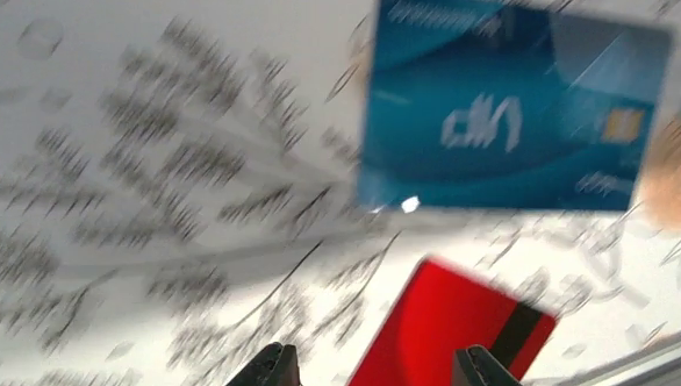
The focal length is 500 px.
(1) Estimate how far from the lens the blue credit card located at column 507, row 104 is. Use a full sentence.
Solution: The blue credit card located at column 507, row 104 has a depth from the camera of 127 millimetres.
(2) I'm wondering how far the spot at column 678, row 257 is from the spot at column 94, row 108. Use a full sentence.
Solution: Going straight from the spot at column 94, row 108 to the spot at column 678, row 257 covers 172 millimetres.
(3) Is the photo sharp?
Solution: No, it's blurry
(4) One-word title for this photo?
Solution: Cards
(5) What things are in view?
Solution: Blue card, red card, patterned surface, gripper tips, part of a hand
